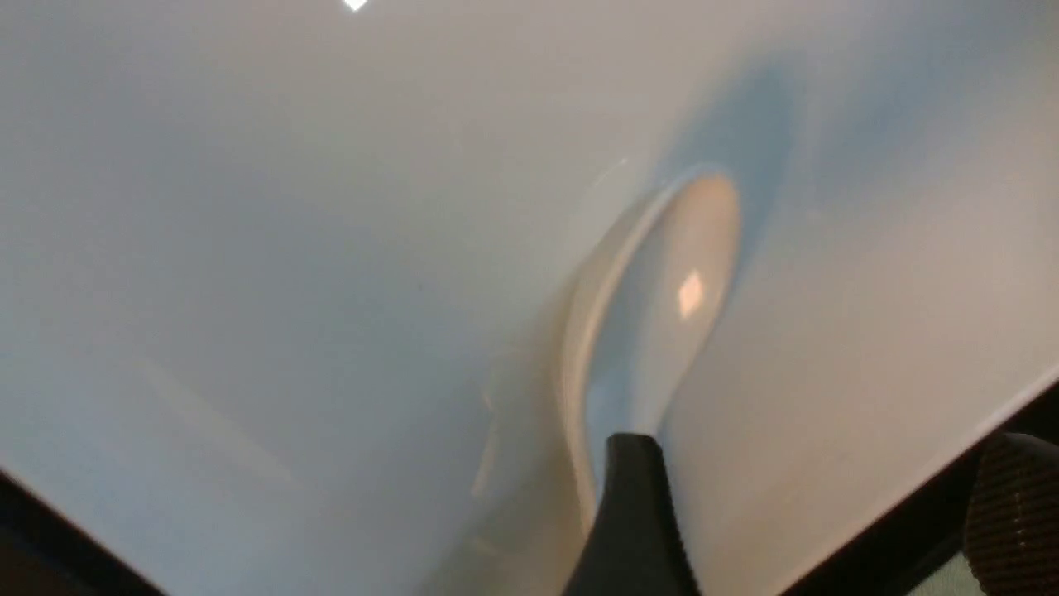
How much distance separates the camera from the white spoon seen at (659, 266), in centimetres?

Around 15.9cm.

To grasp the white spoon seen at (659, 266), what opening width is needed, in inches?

Around 1.2in.

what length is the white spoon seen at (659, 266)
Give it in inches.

Around 2.6in.

